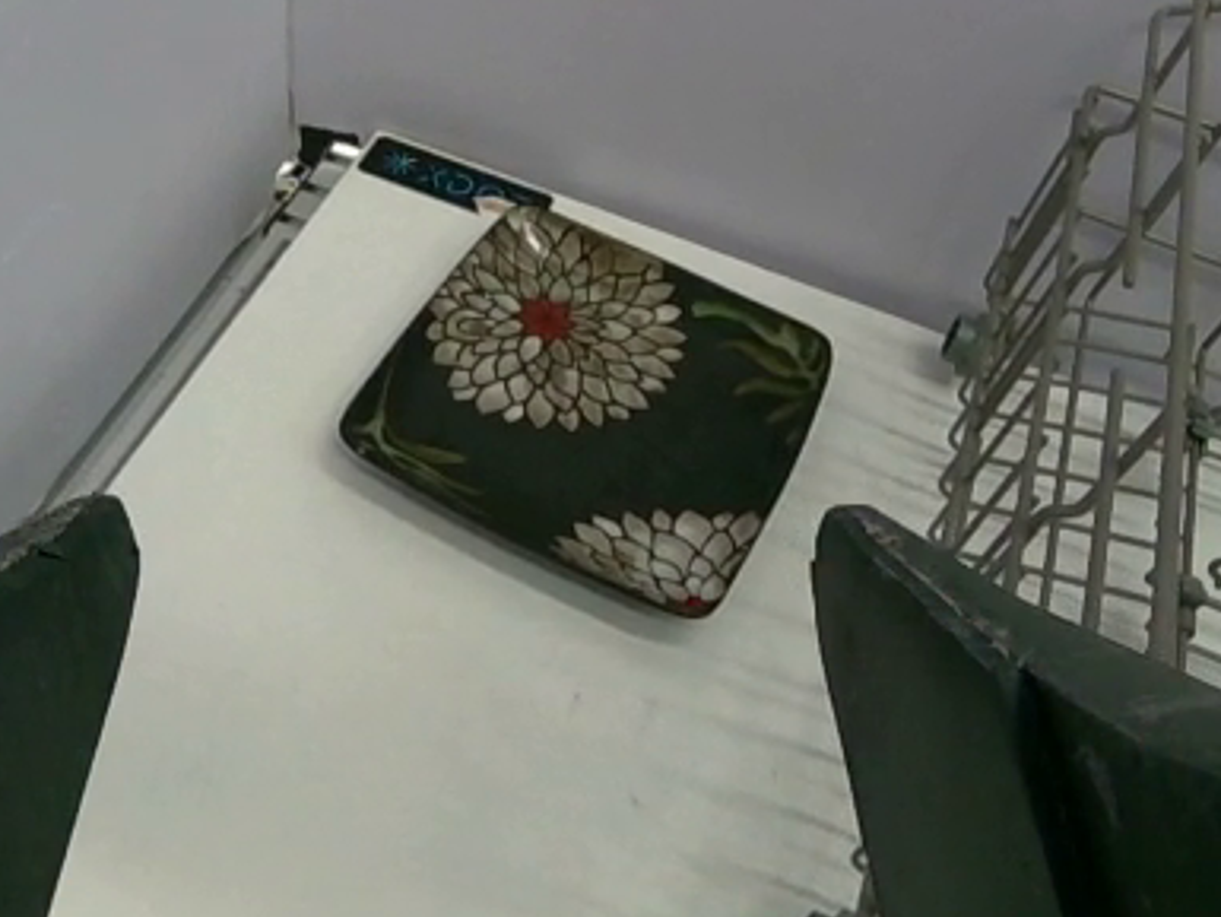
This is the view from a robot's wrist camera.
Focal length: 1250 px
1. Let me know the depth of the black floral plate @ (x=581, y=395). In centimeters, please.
Roughly 61.4 cm from the viewpoint.
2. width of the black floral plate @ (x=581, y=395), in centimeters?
19.4 cm
